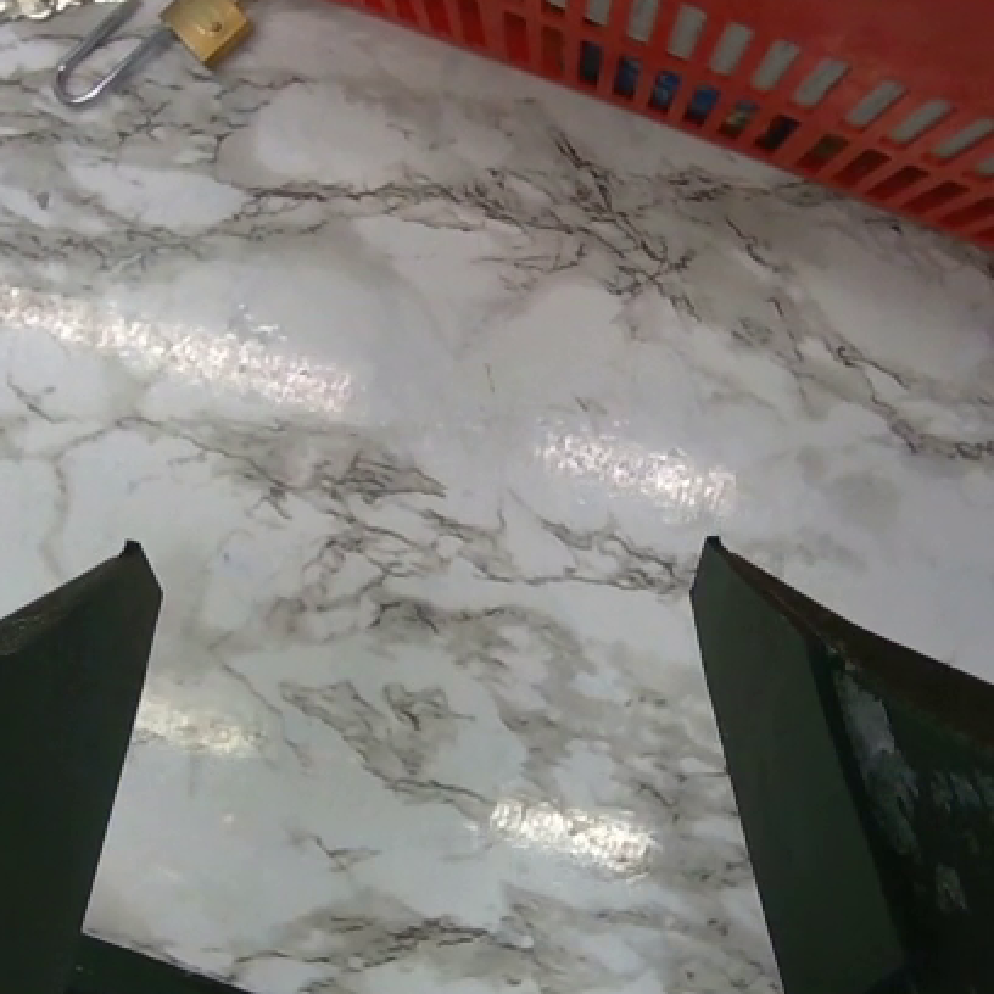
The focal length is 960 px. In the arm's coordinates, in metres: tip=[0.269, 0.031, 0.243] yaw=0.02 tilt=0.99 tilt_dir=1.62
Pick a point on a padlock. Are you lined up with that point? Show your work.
Padlock: at (200, 15)
Going straight down, the gripper lands at: (469, 563)
Gap right in the image ≈ -0.107 m
Gap up in the image ≈ 0.222 m
Image right, in the arm's axes = (cos(yaw), sin(yaw)) = (cos(0.02), sin(0.02)) = (1.000, 0.020)
Image up, in the arm's axes = (-sin(yaw), cos(yaw)) = (-0.020, 1.000)
Move = gap right · image right + gap up · image up = -0.107 · (1.000, 0.020) + 0.222 · (-0.020, 1.000) = (-0.111, 0.220) m
Target = tip + move = (0.269, 0.031) + (-0.111, 0.220) = (0.158, 0.251) m
Length of the move = √((-0.111)² + 0.220²) = 0.246 m
Lined up (within 0.02 m)? 0.246 ≥ 0.02, so no
